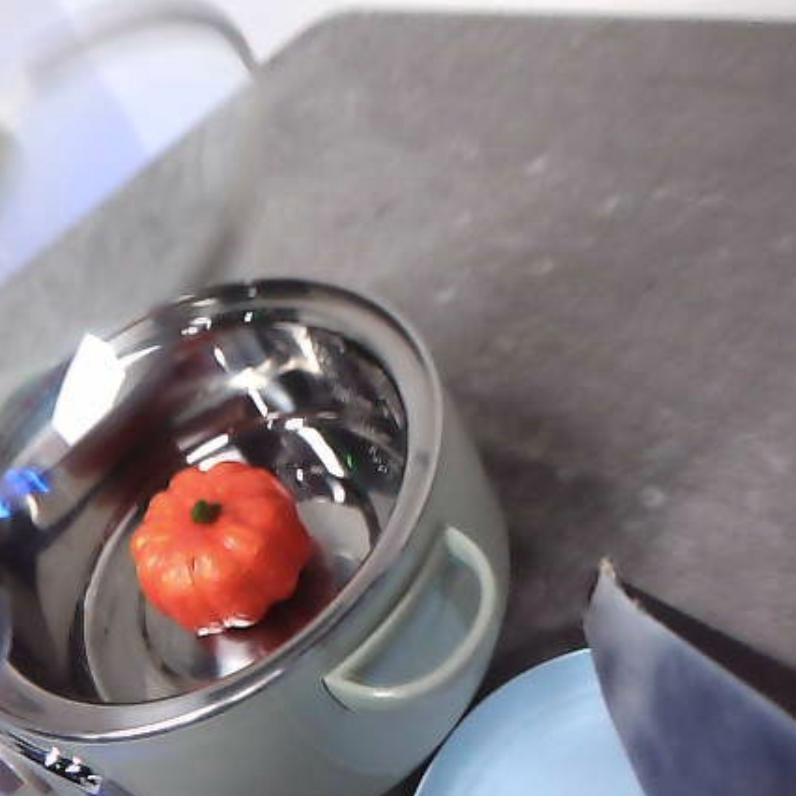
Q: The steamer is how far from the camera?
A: Roughly 12.1 in.
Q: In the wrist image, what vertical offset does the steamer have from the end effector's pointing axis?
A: Down: 3.8 in.
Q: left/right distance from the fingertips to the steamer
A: Right: 2.0 in.
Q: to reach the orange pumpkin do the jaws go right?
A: No.
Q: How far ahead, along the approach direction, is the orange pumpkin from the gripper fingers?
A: Roughly 8.3 in.
